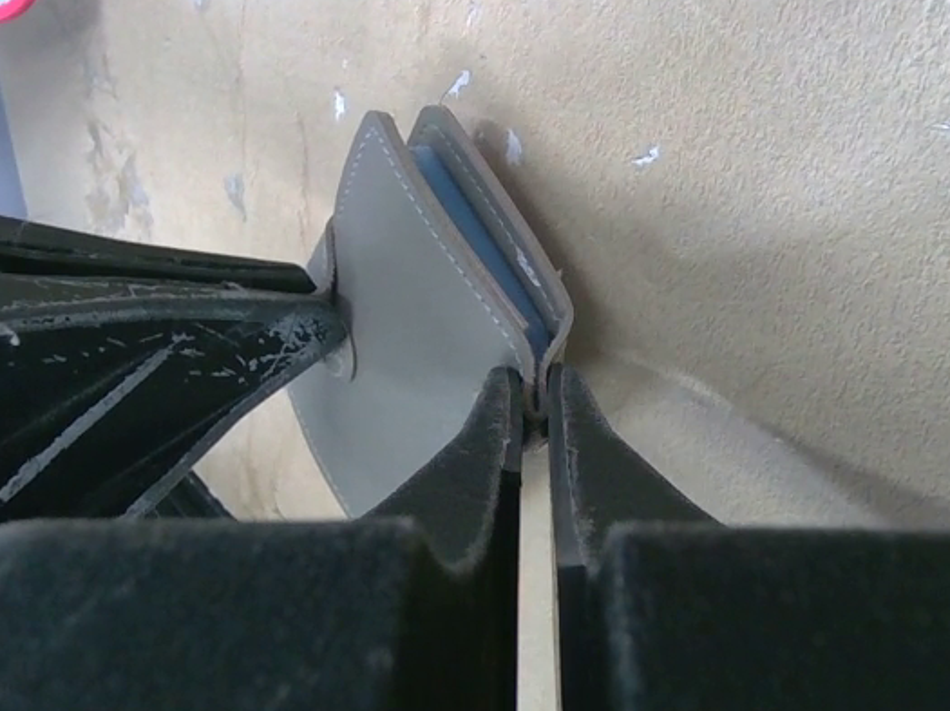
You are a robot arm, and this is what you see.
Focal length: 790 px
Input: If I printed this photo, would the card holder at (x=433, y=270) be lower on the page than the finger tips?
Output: No
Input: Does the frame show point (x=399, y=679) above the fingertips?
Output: No
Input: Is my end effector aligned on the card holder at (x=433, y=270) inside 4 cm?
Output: Yes
